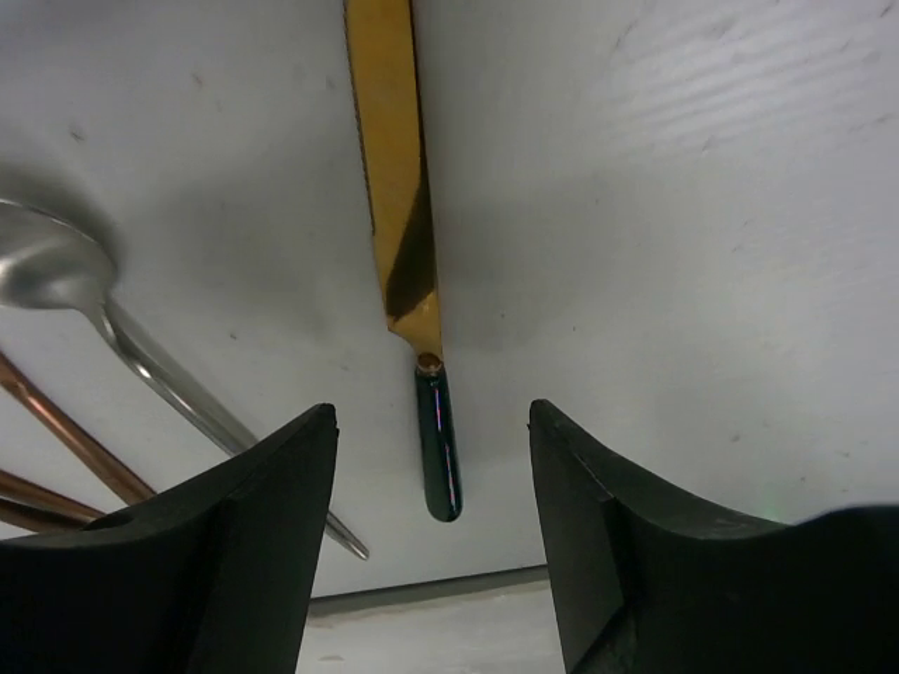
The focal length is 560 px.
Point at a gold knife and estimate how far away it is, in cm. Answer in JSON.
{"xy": [379, 24], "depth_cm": 10.2}
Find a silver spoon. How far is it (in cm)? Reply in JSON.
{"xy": [54, 267], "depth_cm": 13.5}
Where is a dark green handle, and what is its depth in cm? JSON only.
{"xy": [436, 410], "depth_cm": 17.7}
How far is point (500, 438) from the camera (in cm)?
19.7
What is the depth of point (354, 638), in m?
0.330
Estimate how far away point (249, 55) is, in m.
0.111
